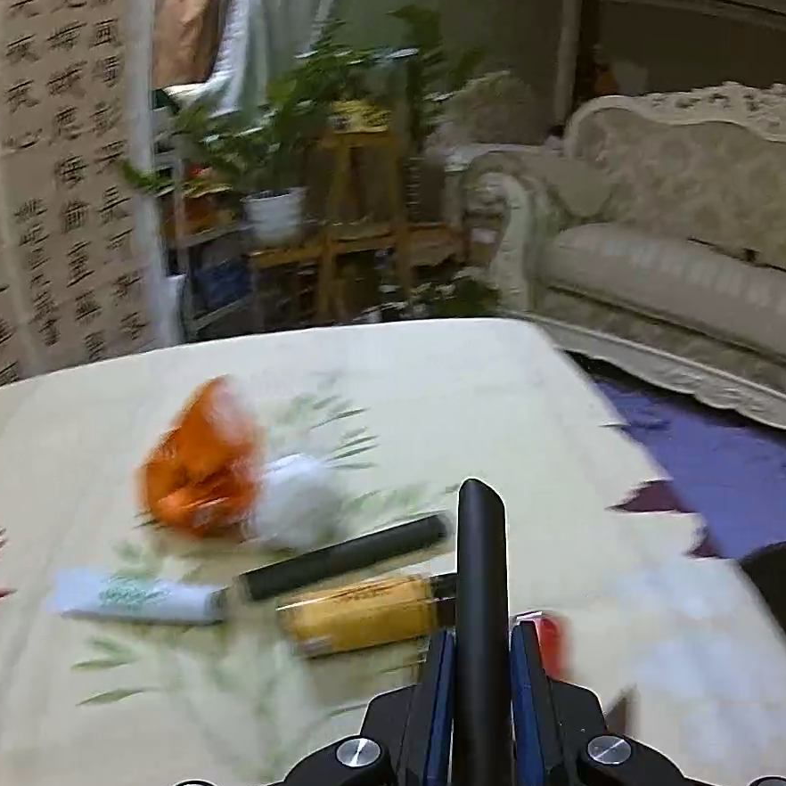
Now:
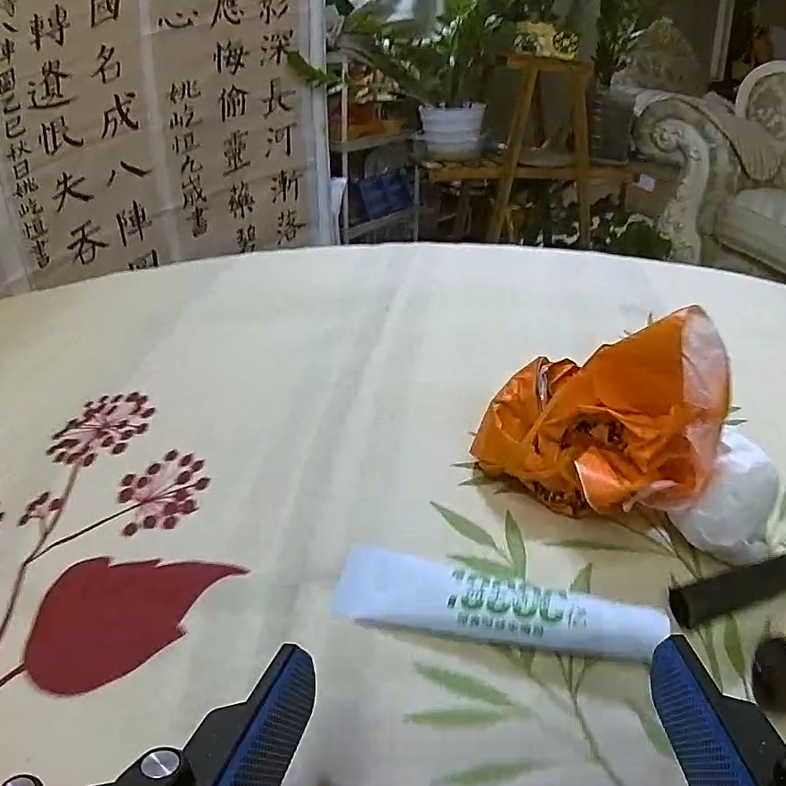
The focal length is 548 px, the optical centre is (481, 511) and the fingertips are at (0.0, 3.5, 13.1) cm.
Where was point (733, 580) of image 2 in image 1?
[288, 565]
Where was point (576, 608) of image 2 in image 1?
[165, 590]
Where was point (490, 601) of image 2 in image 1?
[118, 592]
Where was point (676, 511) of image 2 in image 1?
[242, 521]
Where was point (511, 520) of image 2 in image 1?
[163, 545]
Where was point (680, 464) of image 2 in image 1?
[230, 487]
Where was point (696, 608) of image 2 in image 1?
[258, 586]
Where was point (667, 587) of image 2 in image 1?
[238, 574]
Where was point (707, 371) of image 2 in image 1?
[232, 418]
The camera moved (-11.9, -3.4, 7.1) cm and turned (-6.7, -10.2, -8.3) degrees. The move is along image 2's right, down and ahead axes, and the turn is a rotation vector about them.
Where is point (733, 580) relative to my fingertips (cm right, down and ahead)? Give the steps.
Match in image 1: (288, 565)
Lens distortion: too large to triangulate
Depth by eye ≈ 15.8 cm
Right of the camera ≈ 7.9 cm
Down from the camera ≈ 2.2 cm
Offset = (right, down, depth) - fingertips = (7.9, 2.2, 15.8) - (0.0, 3.5, 13.1) = (7.9, -1.3, 2.7) cm
Between the fingers? no
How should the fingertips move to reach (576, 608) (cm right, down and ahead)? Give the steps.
Match in image 1: (165, 590)
Lens distortion: too large to triangulate
Depth by eye ≈ 14.4 cm
Right of the camera = (x - centre x) · depth / focal length = (576 - 481) · 14.4 / 548 = 2.5 cm
Down from the camera = (y - centre y) · depth / focal length = (608 - 511) · 14.4 / 548 = 2.5 cm
Offset = (right, down, depth) - fingertips = (2.5, 2.5, 14.4) - (0.0, 3.5, 13.1) = (2.5, -1.0, 1.3) cm
Between the fingers? no
